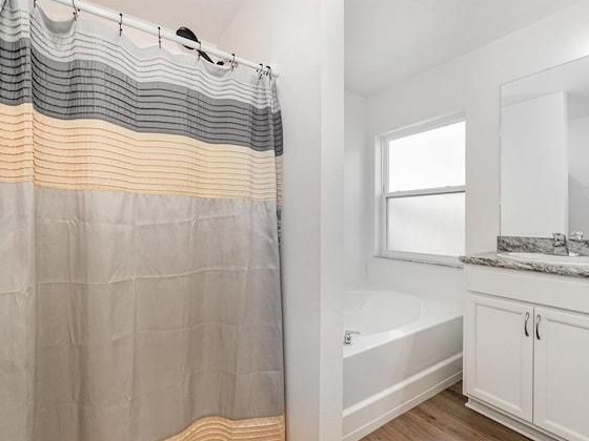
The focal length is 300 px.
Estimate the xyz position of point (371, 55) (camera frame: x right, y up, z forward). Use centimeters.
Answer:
(61, 129, 230)

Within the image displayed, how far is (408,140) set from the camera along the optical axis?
2917 mm

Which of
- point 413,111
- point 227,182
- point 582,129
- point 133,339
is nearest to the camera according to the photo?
point 133,339

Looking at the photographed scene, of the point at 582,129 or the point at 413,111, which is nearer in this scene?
the point at 582,129

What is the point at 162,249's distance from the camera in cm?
121

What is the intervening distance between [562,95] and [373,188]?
1.61m

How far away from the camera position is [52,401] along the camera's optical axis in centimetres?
104

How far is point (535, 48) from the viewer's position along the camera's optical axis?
1891 mm

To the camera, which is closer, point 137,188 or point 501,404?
point 137,188

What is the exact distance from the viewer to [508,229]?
2.02 meters

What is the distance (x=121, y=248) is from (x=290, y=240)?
0.68 meters

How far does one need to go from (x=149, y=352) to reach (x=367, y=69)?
254 centimetres

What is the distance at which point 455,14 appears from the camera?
1.84m

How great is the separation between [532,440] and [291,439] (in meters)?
1.24

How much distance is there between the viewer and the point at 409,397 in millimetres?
1763

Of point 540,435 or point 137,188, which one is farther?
point 540,435

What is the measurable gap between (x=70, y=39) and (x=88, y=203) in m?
0.57

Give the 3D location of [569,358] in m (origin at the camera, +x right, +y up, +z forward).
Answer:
(1.26, -0.63, 1.30)

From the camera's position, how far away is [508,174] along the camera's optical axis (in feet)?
6.65

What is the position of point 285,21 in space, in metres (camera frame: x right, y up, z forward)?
(-0.04, 0.95, 1.43)

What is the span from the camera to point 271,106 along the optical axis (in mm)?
1432

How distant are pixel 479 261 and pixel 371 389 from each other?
0.93m

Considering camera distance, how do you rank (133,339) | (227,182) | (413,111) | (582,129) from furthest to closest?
(413,111) → (582,129) → (227,182) → (133,339)
